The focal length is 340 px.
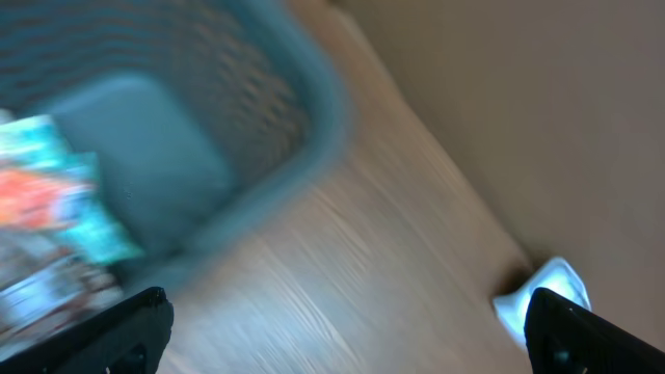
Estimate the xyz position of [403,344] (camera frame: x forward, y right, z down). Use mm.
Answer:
(522, 108, 243)

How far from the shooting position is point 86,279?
356 millimetres

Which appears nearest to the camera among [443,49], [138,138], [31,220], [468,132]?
[31,220]

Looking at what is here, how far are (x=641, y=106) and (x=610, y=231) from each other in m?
0.206

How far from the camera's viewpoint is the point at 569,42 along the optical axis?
0.428 meters

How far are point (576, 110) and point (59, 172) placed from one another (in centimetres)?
64.7

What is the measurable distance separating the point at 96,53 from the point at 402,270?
0.497 meters

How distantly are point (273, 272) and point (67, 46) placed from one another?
34.2cm

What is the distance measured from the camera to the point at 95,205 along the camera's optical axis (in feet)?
1.258

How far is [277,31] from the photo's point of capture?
10.38 inches

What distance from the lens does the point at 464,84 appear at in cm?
57.3

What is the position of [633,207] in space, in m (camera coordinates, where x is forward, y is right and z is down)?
(0.476, 0.427, 0.027)

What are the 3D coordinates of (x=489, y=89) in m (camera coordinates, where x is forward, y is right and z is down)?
(0.544, 0.253, -0.159)

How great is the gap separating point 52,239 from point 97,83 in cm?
18.7

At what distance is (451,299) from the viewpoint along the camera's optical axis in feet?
1.889

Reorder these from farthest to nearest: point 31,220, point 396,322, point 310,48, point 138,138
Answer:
point 396,322 → point 138,138 → point 31,220 → point 310,48

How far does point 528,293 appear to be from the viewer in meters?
0.586

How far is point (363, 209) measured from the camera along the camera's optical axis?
0.556 m

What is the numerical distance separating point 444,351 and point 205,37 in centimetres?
56.0

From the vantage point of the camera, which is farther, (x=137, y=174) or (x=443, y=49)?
(x=443, y=49)

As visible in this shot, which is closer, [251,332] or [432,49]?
[251,332]

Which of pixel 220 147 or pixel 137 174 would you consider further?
pixel 220 147

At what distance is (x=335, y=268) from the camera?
0.511m
